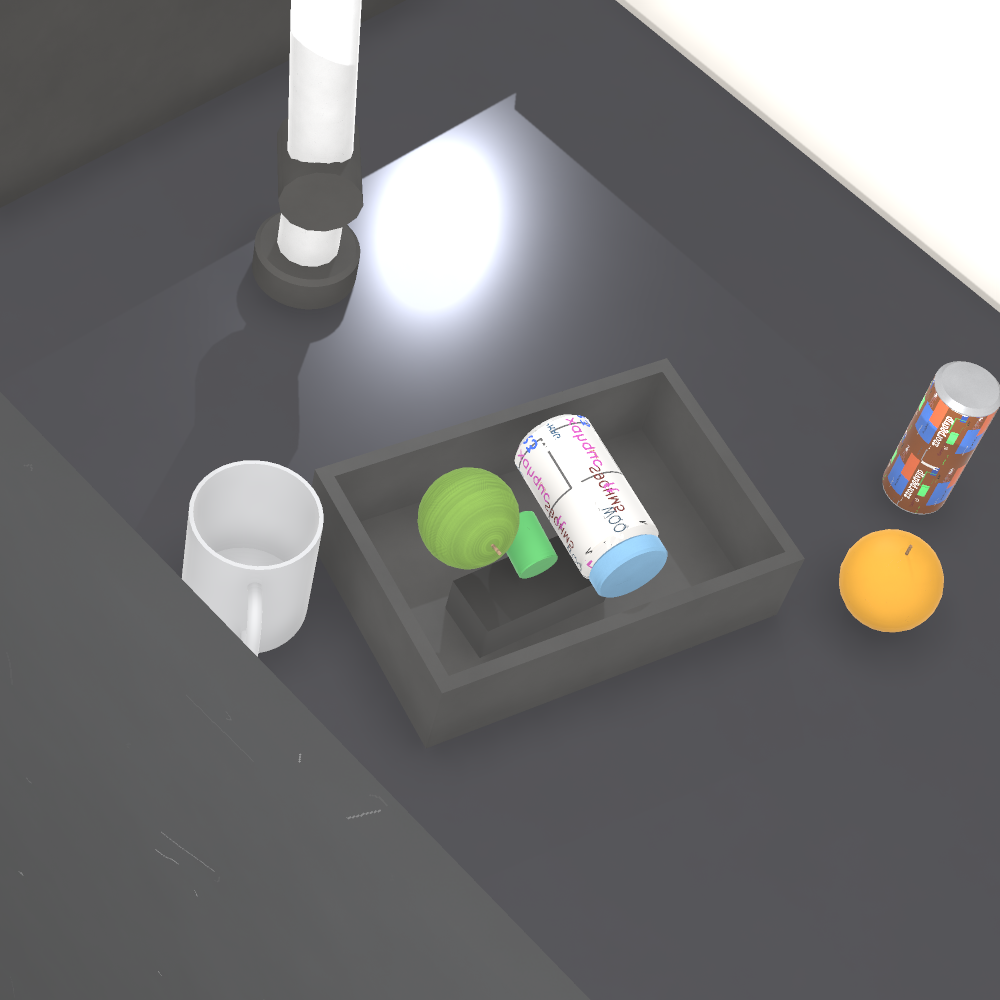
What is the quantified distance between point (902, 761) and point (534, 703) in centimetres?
27.4

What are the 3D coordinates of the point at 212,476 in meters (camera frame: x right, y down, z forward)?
(-0.197, -0.016, 1.504)

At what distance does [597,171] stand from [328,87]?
384mm

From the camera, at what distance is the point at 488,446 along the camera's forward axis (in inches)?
64.36

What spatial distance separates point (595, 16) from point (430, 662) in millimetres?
781

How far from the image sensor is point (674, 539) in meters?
1.67

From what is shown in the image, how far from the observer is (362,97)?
1900 mm

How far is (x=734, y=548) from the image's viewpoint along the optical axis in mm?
1656

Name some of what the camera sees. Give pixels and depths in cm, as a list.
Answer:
- can (941, 437): 165.4 cm
- block (517, 601): 157.0 cm

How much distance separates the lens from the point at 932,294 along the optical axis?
188.0 cm

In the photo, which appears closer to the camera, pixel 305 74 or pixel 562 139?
pixel 305 74

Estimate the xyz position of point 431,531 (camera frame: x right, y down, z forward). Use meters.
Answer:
(-0.048, 0.022, 1.520)

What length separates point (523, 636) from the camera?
159.2 centimetres

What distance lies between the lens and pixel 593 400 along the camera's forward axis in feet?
5.44

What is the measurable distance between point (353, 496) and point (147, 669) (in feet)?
2.29

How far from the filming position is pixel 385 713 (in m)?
1.54

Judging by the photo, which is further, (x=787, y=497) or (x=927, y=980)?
(x=787, y=497)

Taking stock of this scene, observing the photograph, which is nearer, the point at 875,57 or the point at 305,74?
the point at 305,74
